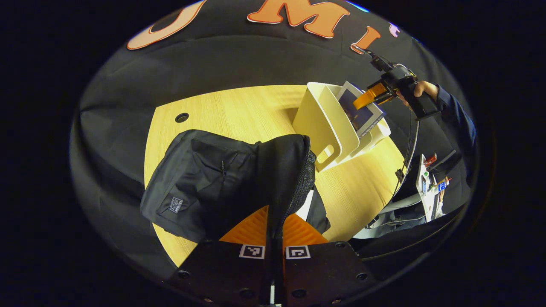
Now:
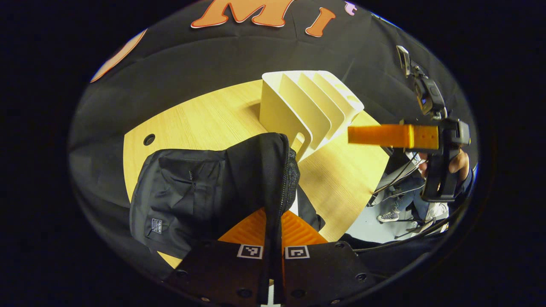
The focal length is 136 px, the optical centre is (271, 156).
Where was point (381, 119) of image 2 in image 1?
[402, 147]
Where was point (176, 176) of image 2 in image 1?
[207, 161]
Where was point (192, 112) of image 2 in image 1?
[229, 102]
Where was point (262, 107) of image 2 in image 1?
[299, 112]
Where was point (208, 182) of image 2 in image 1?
[238, 174]
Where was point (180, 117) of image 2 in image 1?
[216, 104]
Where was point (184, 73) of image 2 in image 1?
[231, 63]
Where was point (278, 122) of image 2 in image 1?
[312, 130]
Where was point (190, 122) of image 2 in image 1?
[226, 111]
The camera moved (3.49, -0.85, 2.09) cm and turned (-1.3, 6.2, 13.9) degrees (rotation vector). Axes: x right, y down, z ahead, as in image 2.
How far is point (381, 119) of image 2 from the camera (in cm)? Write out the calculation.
In image 1: (402, 147)
Lens distortion: too large to triangulate
Depth by eye: about 90.3 cm
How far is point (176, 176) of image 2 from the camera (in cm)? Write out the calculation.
In image 1: (207, 161)
Lens distortion: too large to triangulate
Depth by eye: about 26.1 cm
